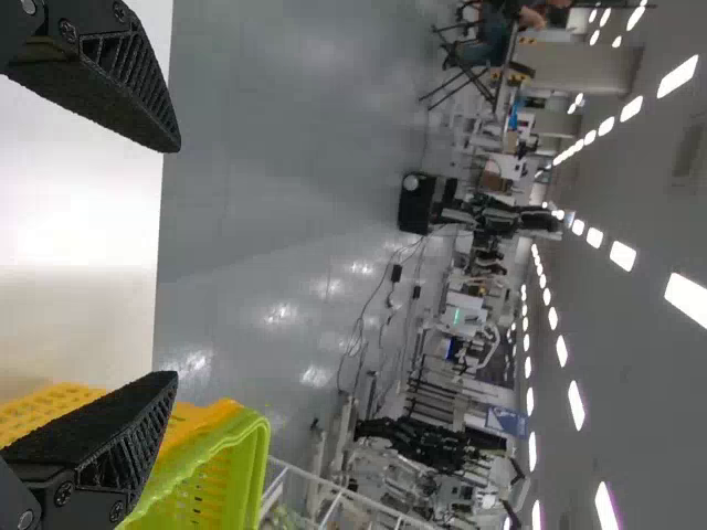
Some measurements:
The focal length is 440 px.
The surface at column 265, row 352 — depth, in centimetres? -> 238.1 centimetres
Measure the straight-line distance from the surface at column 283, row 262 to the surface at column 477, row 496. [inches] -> 97.6 inches
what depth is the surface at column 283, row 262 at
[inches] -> 92.3 inches
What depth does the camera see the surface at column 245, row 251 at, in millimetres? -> 1987 millimetres
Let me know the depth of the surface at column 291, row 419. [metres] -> 2.935 metres
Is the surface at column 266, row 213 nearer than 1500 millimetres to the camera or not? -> Nope
